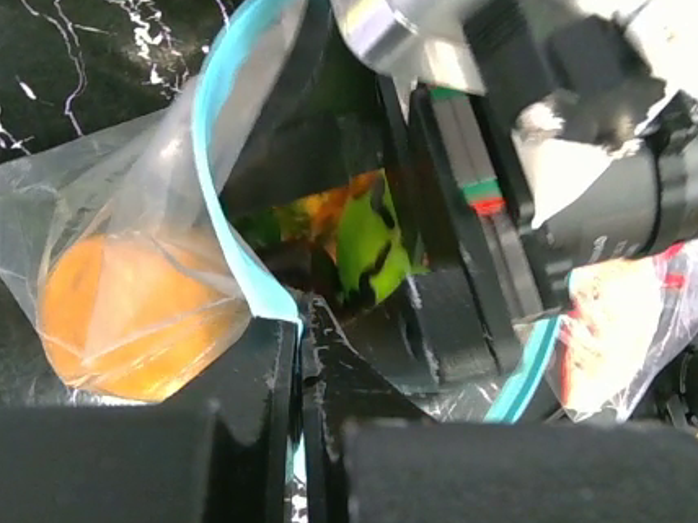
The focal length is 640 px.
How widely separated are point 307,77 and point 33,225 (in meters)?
0.20

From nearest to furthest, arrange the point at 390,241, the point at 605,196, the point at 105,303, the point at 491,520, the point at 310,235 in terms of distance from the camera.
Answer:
the point at 491,520 → the point at 605,196 → the point at 105,303 → the point at 390,241 → the point at 310,235

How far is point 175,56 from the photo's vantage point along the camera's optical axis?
1.142 ft

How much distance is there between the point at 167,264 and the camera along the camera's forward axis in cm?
18.1

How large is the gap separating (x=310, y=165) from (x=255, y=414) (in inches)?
5.07

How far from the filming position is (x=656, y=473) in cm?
3.5

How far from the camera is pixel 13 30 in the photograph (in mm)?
302

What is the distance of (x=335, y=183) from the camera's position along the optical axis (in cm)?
21.2

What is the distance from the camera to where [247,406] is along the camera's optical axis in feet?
0.27

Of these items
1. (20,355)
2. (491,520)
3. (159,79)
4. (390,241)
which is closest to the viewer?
(491,520)

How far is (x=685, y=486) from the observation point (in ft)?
0.12

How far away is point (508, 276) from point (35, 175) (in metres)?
0.25

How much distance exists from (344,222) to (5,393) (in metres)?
0.18

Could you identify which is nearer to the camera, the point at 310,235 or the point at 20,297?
the point at 310,235

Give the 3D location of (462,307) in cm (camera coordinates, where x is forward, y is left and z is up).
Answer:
(13.2, -2.3, -0.9)

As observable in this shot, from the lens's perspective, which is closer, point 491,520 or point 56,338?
point 491,520

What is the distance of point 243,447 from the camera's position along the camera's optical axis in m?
0.04

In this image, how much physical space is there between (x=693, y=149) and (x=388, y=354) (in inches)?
3.45

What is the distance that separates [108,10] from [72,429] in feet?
1.15

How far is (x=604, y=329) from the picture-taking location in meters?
0.44

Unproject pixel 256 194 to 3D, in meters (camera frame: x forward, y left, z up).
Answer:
(0.203, 0.030, 0.022)

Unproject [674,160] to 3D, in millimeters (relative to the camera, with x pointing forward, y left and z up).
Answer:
(154, -77, 24)
